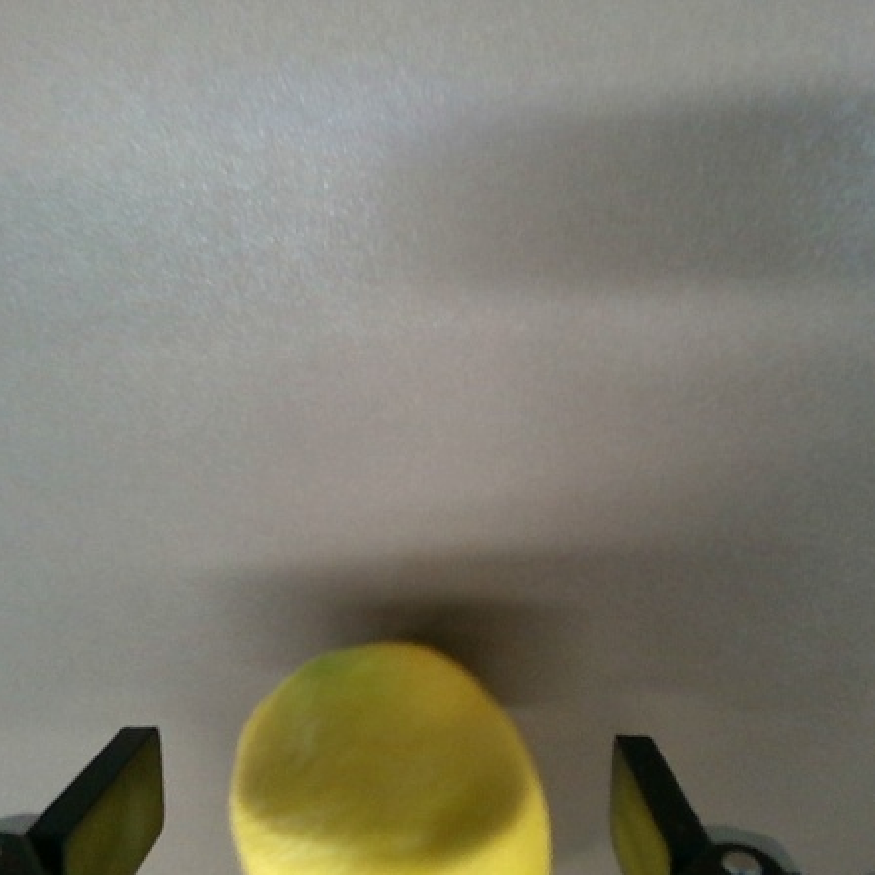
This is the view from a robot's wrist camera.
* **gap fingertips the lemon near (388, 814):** 1.2 in.
